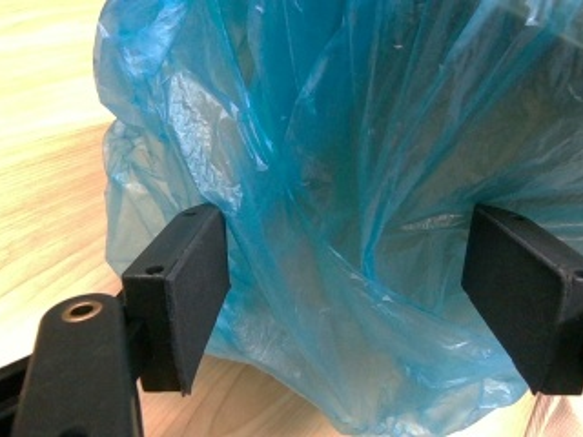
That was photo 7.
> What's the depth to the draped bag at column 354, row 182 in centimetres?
approximately 10.3 cm
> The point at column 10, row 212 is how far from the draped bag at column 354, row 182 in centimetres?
approximately 21.2 cm
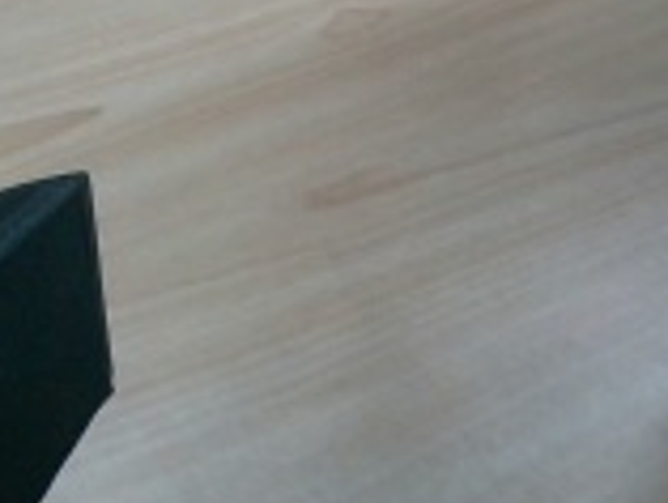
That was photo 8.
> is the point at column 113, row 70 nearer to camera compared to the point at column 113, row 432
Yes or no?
no
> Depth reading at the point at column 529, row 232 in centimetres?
approximately 21.0 cm
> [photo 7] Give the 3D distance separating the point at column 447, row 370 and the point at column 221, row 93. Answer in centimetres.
approximately 11.0 cm
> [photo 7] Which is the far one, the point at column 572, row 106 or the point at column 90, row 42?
the point at column 90, row 42
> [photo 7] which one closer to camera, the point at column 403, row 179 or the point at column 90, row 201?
the point at column 403, row 179
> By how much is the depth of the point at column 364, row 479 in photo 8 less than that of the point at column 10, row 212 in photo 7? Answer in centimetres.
5.0 cm
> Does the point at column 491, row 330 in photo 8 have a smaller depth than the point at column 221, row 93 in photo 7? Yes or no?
no
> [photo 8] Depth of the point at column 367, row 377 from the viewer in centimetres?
approximately 18.9 cm
